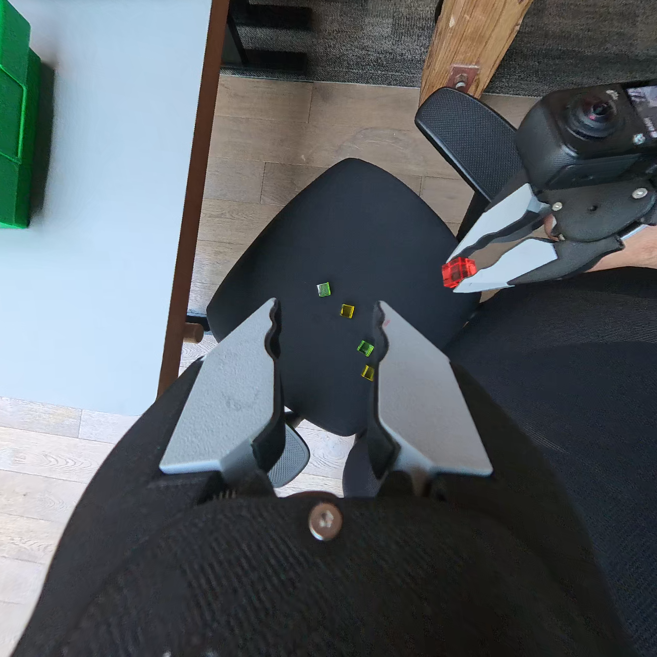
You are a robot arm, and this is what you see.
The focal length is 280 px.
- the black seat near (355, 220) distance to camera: 58.1 centimeters
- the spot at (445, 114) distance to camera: 38.8 centimeters
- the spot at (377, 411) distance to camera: 7.5 centimeters
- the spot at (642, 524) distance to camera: 18.6 centimeters
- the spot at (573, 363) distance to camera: 27.8 centimeters
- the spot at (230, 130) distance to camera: 108.1 centimeters
